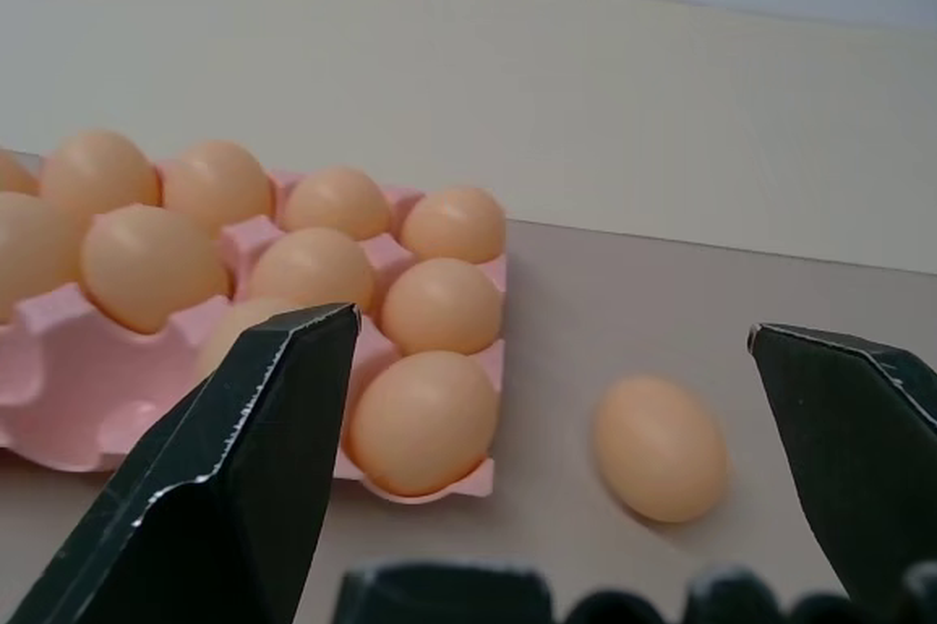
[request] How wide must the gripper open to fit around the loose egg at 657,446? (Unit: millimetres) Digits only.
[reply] 48
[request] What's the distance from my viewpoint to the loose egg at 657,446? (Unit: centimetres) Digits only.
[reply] 18.9
